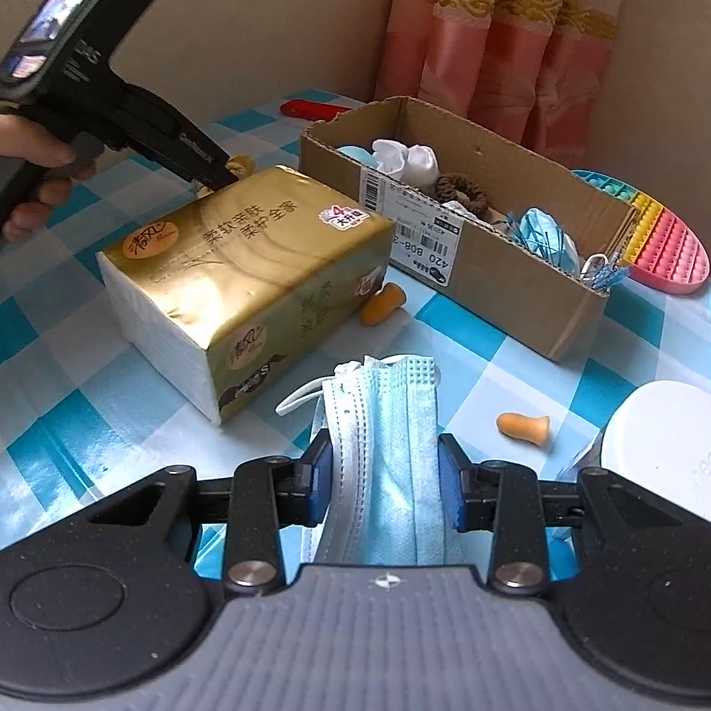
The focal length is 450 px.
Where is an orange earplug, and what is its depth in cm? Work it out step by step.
Pixel: (391, 297)
Endpoints: (363, 324), (400, 288)
Size in pixels = √((400 − 363)² + (324 − 288)²) = 52 px
True size ≈ 3.2 cm
Depth = focal length × true size / size in pixels = 450 × 3.2 / 52 = 27.7 cm
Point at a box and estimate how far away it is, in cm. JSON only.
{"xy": [228, 289], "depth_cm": 18.9}
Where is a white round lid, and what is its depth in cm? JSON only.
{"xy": [671, 440], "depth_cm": 16.3}
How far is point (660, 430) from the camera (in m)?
0.166
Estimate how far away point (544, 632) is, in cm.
4.5
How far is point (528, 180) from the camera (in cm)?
34.8
